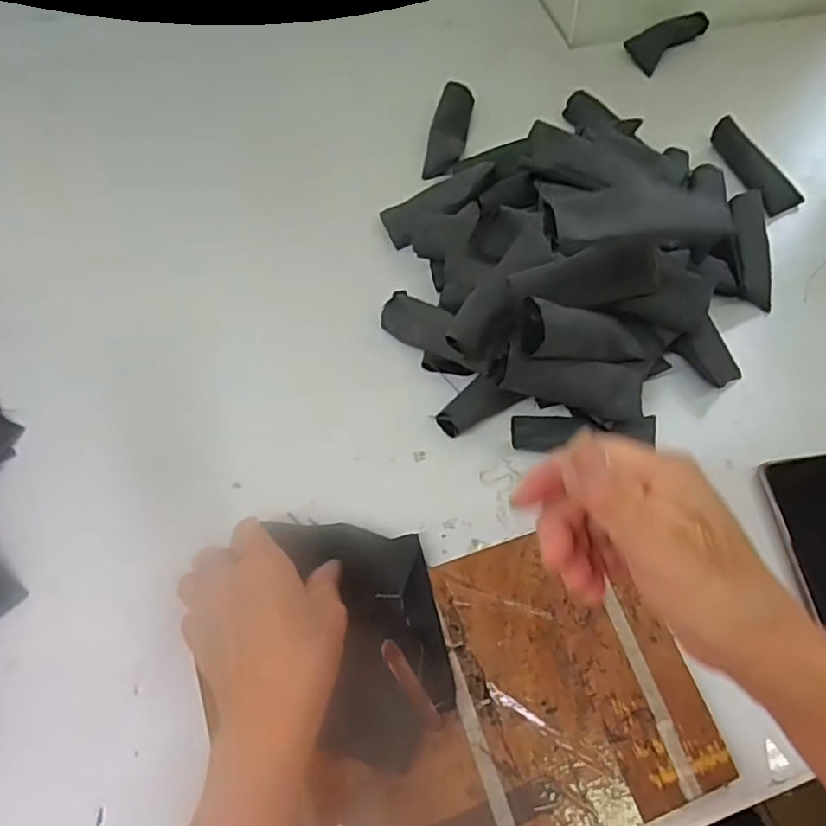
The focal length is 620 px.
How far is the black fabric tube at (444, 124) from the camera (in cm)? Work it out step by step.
Edges: (458, 81), (439, 177)
Real size ≈ 8.9 cm
Size in pixels = √((458 − 439)² + (177 − 81)²) = 98 px
Depth = focal length × real size ÷ size in pixels = 620 × 8.9 ÷ 98 = 56.3 cm
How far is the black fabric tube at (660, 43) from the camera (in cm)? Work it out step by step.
Edges: (635, 65), (701, 12)
Real size ≈ 9.0 cm
Size in pixels = √((701 − 635)² + (65 − 12)²) = 85 px
Depth = focal length × real size ÷ size in pixels = 620 × 9.0 ÷ 85 = 65.6 cm
